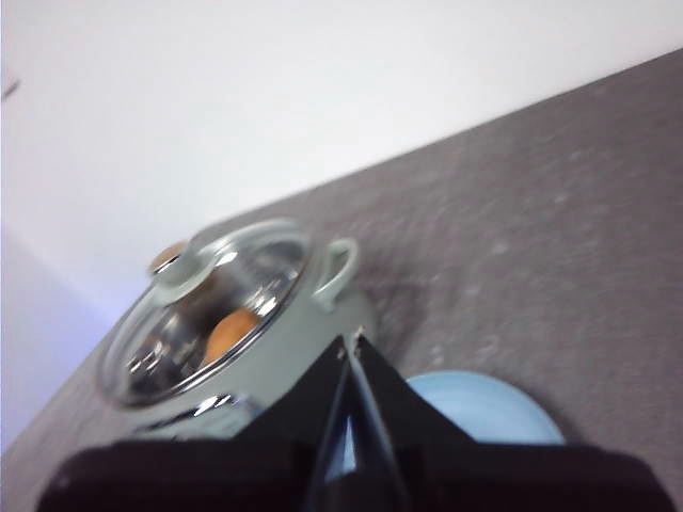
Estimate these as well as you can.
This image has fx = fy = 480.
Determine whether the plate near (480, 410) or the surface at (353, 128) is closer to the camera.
The plate near (480, 410)

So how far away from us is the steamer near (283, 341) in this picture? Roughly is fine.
37cm

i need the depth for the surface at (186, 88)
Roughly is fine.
87cm

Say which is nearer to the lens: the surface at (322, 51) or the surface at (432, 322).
The surface at (432, 322)

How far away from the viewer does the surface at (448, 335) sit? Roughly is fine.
45cm

